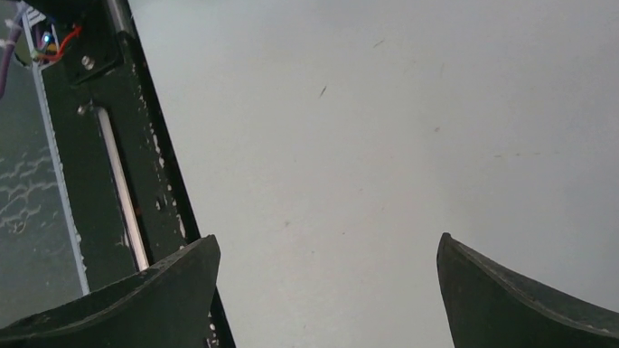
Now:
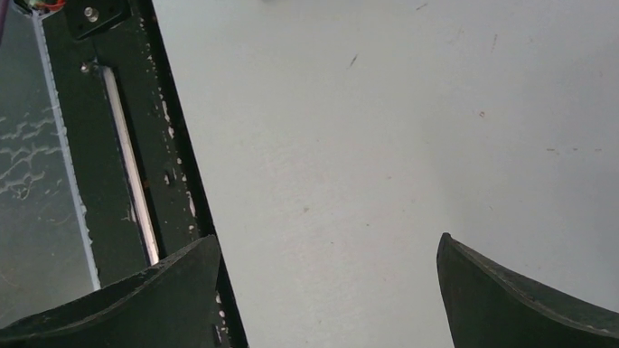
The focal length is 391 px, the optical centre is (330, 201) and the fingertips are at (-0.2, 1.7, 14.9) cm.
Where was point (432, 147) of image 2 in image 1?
[397, 161]
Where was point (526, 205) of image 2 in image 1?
[483, 205]
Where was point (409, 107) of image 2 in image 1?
[374, 128]
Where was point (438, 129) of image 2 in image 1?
[401, 145]
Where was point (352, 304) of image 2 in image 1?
[335, 307]
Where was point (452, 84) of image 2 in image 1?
[409, 106]
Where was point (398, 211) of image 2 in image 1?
[372, 219]
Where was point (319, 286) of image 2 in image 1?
[303, 293]
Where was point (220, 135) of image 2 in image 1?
[207, 162]
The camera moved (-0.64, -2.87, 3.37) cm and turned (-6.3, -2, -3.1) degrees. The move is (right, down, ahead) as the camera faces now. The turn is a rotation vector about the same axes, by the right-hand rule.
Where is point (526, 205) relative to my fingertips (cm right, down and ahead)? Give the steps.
In image 1: (483, 205)
Lens distortion: small
Without the rotation = (483, 205) rotated by (6.3, 2, 3.1) degrees = (500, 170)
Disparity in y = 170 - 205 = -35 px
Pixels from centre = 170 - 201 = -31 px
Depth = (focal length * move down - pixels from centre * move ahead) / disparity = (391 * (-2.87) - (-31) * 3.37) / (-35) = (-1122.17 - (-104.47)) / (-35) = -1017.7 / (-35) = 29.1 cm
Right of the camera = (x - centre x) * depth / focal length = (526 - 330) * 29.1 / 391 = 14.6 cm
Down from the camera = (y - centre y) * depth / focal length = (205 - 201) * 29.1 / 391 = 0.3 cm
Offset = (right, down, depth) - fingertips = (14.6, 0.3, 29.1) - (-0.2, 1.7, 14.9) = (14.8, -1.4, 14.2) cm
Would closing now pinch that exact spot? no
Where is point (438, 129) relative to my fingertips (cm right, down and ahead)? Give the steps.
In image 1: (401, 145)
Lens distortion: small
Without the rotation = (401, 145) rotated by (6.3, 2, 3.1) degrees = (421, 104)
Disparity in y = 104 - 129 = -25 px
Pixels from centre = 104 - 201 = -97 px
Depth = (focal length * move down - pixels from centre * move ahead) / disparity = (391 * (-2.87) - (-97) * 3.37) / (-25) = (-1122.17 - (-326.89)) / (-25) = -795.28 / (-25) = 31.8 cm
Right of the camera = (x - centre x) * depth / focal length = (438 - 330) * 31.8 / 391 = 8.8 cm
Down from the camera = (y - centre y) * depth / focal length = (129 - 201) * 31.8 / 391 = -5.9 cm
Offset = (right, down, depth) - fingertips = (8.8, -5.9, 31.8) - (-0.2, 1.7, 14.9) = (9.0, -7.6, 16.9) cm
Would closing now pinch that exact spot? no
